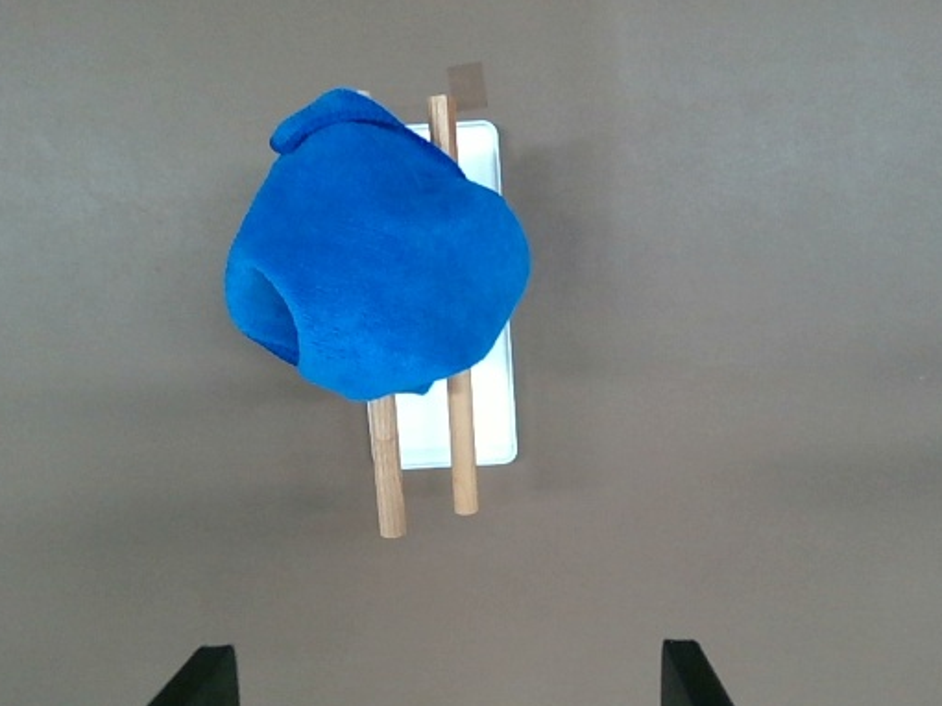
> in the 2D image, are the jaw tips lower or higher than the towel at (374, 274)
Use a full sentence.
In the 2D image, the jaw tips appear lower than the towel at (374, 274).
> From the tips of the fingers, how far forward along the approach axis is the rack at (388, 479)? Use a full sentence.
The gripper's remaining advance to be level with the rack is 23.5 cm.
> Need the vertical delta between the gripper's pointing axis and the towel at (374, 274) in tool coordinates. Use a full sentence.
The up/down offset of the towel from the tool axis, in the gripper's frame, is 9.8 cm up.
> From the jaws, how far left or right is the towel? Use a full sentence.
I need to move sideways to line up with the towel, and the move is 4.8 cm to the left.
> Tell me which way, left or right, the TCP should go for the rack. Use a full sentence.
In this image, the rack sits on the gripper's left.
